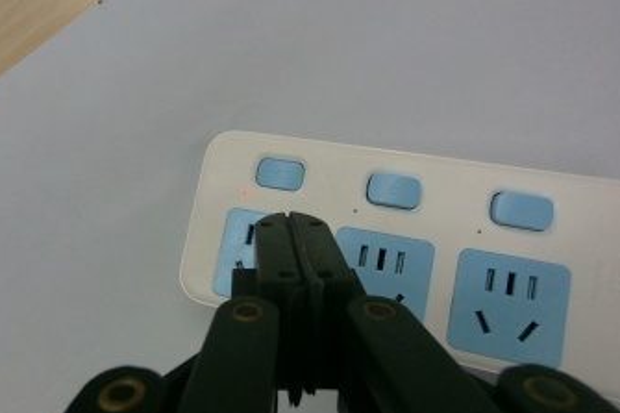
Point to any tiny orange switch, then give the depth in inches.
Tiny orange switch not found
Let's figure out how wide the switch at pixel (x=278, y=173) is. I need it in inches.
Approximately 0.5 in
